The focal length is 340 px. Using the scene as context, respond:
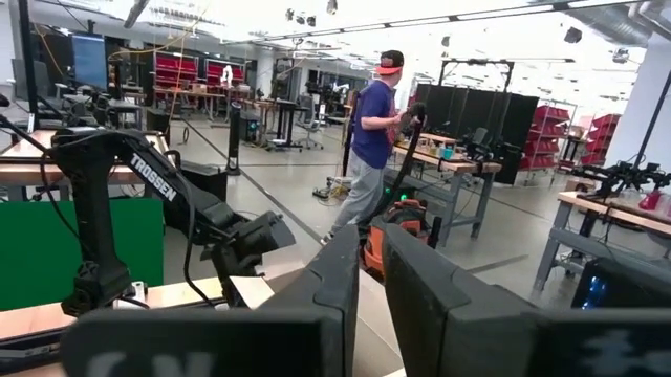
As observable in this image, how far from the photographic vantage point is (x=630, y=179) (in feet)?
7.57

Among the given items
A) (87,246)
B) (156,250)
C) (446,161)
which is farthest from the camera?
(446,161)

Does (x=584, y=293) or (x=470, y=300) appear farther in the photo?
(x=584, y=293)

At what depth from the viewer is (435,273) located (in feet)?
0.23

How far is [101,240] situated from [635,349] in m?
0.71

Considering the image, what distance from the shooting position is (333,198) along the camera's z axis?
3883 mm

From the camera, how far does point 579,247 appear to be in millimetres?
2337

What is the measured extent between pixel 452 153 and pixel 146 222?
258.4cm

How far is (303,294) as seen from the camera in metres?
0.06

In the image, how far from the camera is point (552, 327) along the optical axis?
3.6 centimetres

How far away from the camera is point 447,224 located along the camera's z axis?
3176 mm

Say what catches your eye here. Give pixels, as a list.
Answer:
- person [369,147]

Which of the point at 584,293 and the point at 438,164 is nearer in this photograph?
the point at 584,293

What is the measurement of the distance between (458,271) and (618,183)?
9.897ft

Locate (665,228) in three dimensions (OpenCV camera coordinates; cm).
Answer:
(193.1, 24.5, 195.8)

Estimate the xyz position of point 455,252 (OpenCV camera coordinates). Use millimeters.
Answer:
(1075, 581, 2982)

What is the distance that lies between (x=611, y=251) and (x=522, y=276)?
0.67 m

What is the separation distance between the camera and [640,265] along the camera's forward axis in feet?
6.68
